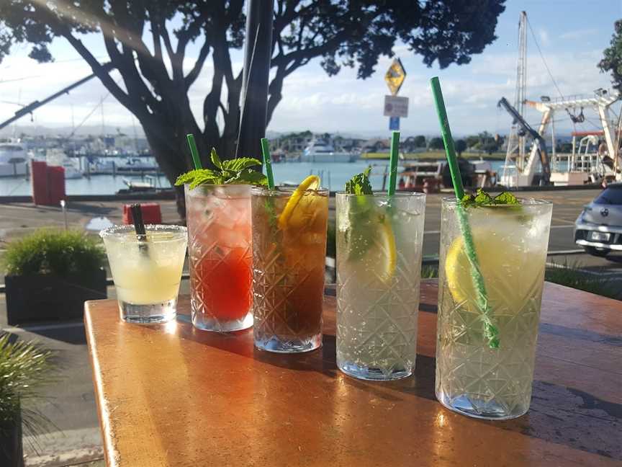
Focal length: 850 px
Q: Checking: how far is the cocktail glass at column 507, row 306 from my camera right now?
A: Looks like 0.573 metres.
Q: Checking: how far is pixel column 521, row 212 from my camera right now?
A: Looks like 0.563 metres.
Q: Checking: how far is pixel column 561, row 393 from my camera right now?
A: Looks like 0.619 metres.
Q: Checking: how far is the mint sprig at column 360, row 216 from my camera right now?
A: Looks like 0.629 metres.
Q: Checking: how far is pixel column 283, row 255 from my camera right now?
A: Looks like 0.693 metres.
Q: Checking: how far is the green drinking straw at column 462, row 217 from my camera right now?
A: Looks like 0.569 metres.
